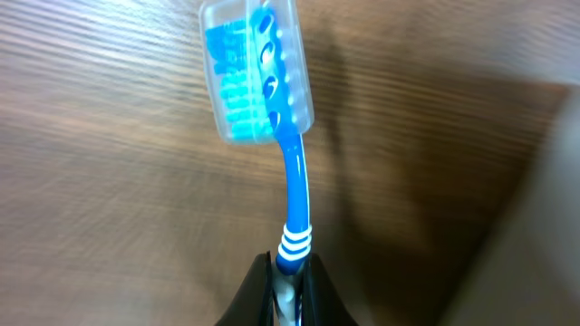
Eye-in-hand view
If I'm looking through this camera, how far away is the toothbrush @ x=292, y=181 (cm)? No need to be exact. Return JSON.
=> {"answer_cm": 8}
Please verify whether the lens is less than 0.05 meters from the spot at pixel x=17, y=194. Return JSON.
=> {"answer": false}
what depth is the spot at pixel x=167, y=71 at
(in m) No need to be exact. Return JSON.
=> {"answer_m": 0.11}
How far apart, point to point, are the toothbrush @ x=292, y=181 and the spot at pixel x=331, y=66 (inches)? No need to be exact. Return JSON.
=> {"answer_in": 2}
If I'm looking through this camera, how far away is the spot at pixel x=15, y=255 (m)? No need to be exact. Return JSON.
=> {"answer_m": 0.13}
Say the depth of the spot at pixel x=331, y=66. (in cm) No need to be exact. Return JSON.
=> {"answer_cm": 11}
